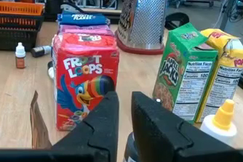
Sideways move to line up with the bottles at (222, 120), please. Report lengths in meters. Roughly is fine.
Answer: right by 0.09 m
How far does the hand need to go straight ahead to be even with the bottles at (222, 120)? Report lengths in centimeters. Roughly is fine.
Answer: 7 cm
